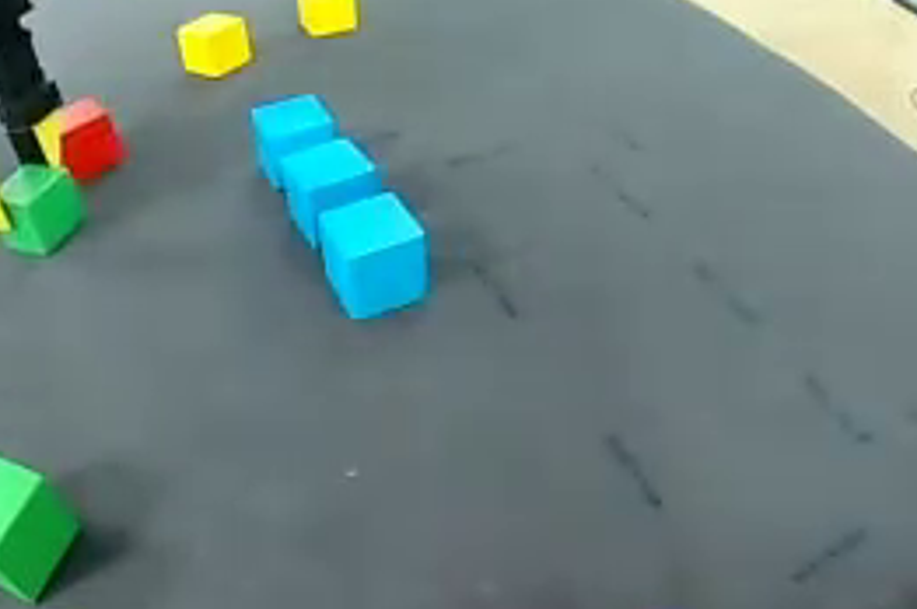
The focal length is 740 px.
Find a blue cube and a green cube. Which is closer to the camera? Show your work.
Blue cube: at (372, 243), depth ~ 25.1 cm
Green cube: at (5, 523), depth ~ 18.5 cm
Compare the depths: 18.5 < 25.1
Closer: green cube
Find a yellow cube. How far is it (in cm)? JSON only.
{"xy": [215, 43], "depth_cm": 40.0}
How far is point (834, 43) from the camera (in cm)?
209.4
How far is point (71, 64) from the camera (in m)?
0.460
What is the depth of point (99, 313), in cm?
28.2
